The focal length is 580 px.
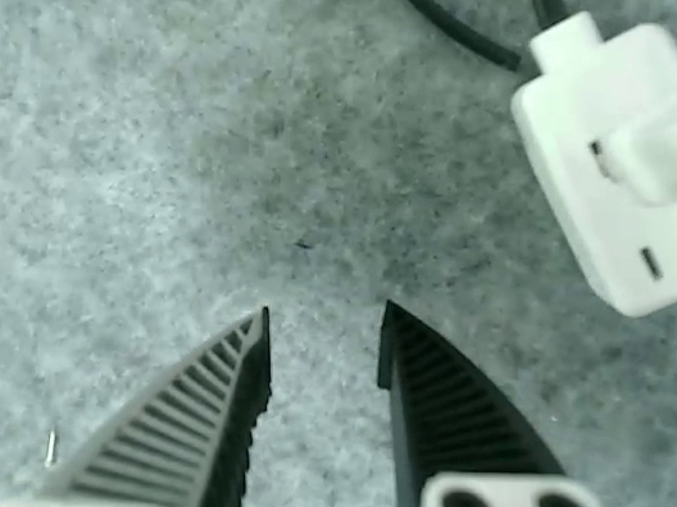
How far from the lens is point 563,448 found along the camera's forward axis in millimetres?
137

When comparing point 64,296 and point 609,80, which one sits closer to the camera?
point 609,80

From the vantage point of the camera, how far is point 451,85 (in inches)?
4.85

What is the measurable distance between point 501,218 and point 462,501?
0.07 meters

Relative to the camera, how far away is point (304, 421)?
5.60 inches

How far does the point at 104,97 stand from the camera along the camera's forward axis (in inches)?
5.19

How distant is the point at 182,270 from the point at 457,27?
0.269 ft

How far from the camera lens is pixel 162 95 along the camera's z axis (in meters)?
0.13

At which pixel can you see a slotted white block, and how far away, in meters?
[617, 186], 0.103 meters

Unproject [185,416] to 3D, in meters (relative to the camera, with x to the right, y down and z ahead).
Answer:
(-0.023, 0.025, 0.089)

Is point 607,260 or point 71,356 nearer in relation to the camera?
point 607,260

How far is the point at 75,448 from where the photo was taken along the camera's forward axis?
0.15 metres

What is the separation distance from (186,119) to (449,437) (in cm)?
8.9

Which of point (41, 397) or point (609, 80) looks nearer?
point (609, 80)

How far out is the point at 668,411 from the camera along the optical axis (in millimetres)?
132

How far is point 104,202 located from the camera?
0.14 meters

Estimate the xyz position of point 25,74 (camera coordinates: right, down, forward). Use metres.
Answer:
(-0.073, -0.041, 0.133)

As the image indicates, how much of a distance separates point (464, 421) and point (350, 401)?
0.05 meters
